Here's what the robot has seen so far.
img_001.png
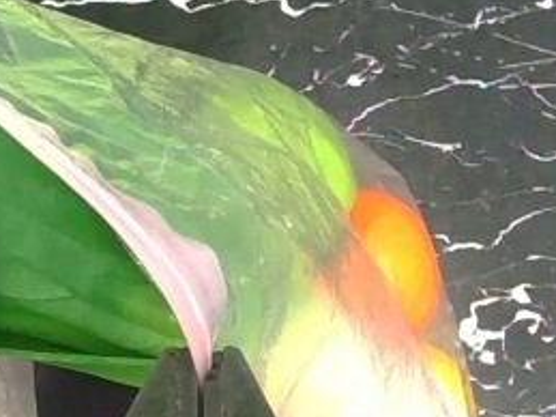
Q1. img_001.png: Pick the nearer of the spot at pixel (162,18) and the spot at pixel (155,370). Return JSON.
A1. {"answer": "spot at pixel (155,370)"}

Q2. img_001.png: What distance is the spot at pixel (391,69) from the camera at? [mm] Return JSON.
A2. {"answer_mm": 468}

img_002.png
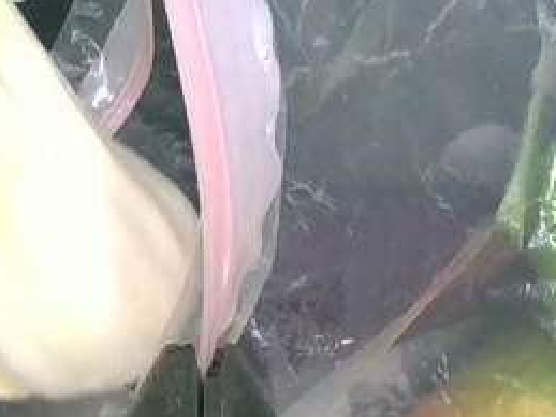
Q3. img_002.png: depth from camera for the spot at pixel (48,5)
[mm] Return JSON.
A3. {"answer_mm": 357}

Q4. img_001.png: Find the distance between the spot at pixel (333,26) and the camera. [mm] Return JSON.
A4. {"answer_mm": 468}

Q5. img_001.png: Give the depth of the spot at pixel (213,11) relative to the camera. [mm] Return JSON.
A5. {"answer_mm": 464}

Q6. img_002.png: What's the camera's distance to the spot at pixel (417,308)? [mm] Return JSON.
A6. {"answer_mm": 287}

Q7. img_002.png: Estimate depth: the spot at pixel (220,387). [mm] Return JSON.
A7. {"answer_mm": 119}

